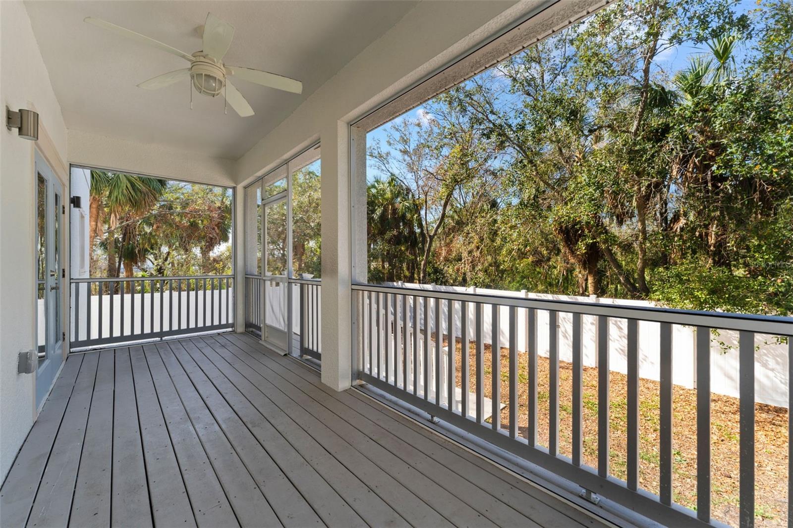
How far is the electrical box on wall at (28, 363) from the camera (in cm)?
206.8
